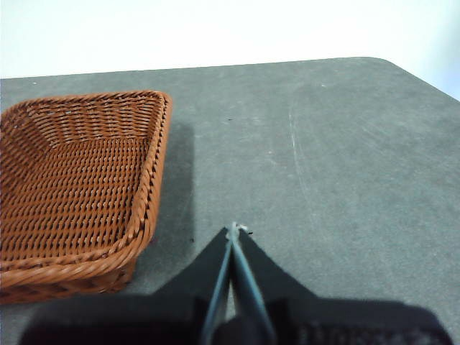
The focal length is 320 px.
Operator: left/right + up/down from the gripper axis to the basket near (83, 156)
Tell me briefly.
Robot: You'd move 18.1 cm to the left and 5.1 cm down.
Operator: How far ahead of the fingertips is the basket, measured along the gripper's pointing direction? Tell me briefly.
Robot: Approx. 26.3 cm.
